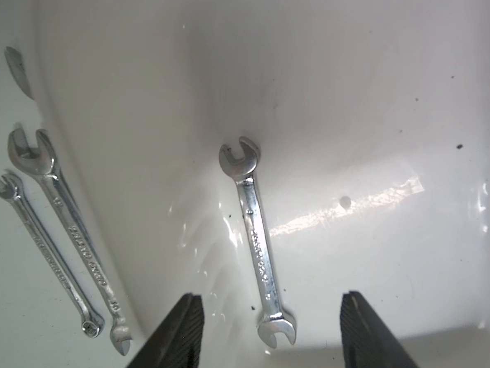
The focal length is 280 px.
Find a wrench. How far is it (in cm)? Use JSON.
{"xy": [256, 234], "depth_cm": 15.3}
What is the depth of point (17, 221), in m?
0.170
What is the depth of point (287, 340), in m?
0.172
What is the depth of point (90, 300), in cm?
18.2
